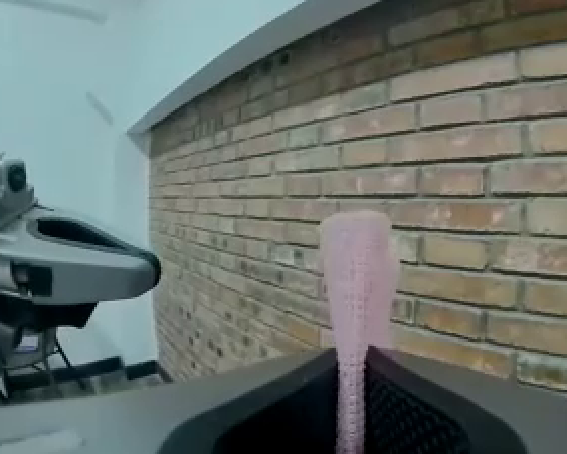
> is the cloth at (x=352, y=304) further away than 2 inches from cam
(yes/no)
yes
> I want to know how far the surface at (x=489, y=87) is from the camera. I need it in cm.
Around 37.3 centimeters.
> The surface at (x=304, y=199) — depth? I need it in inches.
The surface at (x=304, y=199) sits about 28.2 inches away.
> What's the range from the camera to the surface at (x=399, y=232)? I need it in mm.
I'd say 522 millimeters.
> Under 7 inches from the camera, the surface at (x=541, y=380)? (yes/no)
no
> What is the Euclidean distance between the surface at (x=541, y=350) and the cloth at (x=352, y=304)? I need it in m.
approx 0.446 meters
